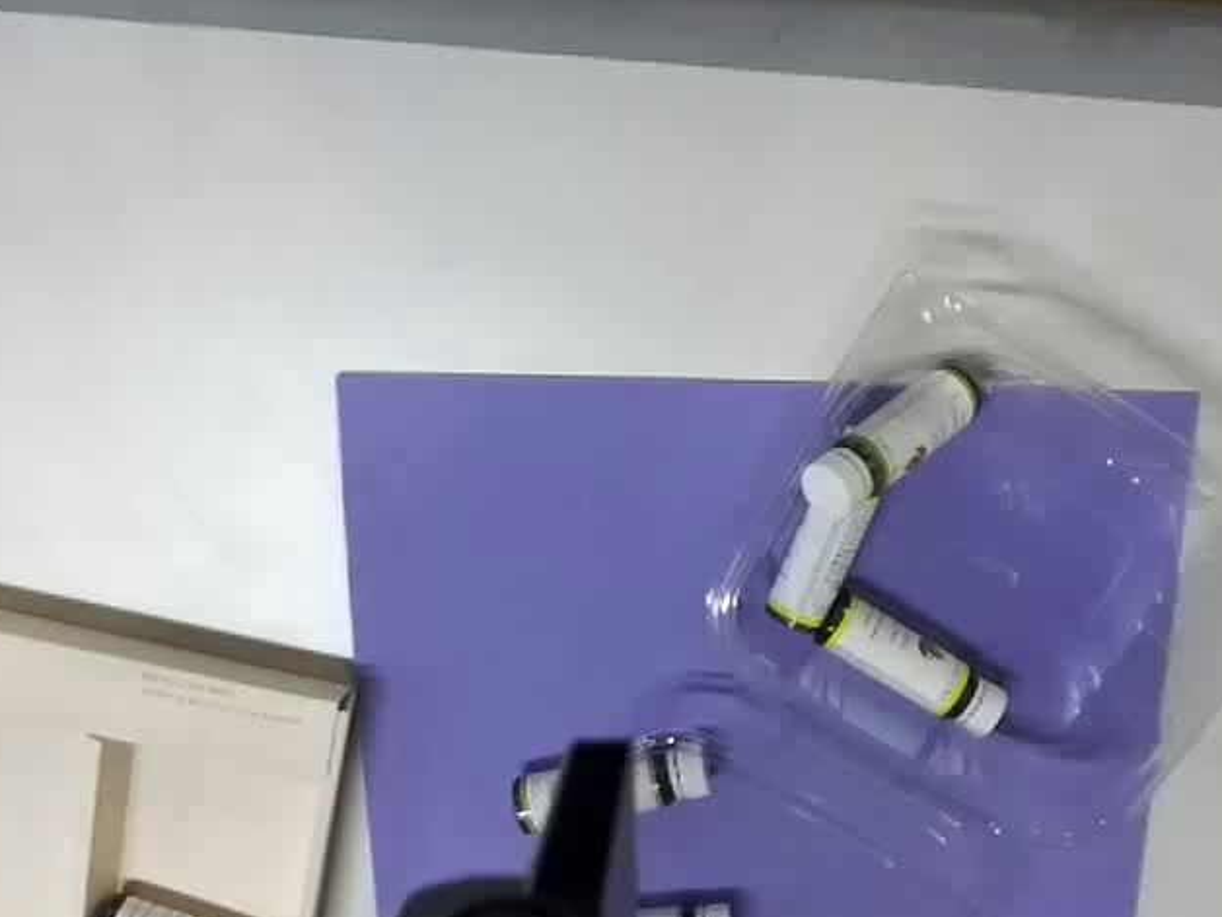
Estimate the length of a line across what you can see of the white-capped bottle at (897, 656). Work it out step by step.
Real span ≈ 8.0 cm
Edges: (830, 616), (1001, 719)
Span in the image = √((1001 - 830)² + (719 - 616)²) = 200 px
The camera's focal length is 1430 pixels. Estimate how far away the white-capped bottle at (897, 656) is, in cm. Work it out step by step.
Depth = focal length × real span / span in the image = 1430 × 8.0 / 200 = 57.2 cm
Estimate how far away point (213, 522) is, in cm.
55.8
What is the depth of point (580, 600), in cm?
56.9
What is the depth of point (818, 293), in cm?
53.3
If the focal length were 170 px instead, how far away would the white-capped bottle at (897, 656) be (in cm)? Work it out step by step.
Depth = focal length × real span / span in the image = 170 × 8.0 / 200 = 6.8 cm
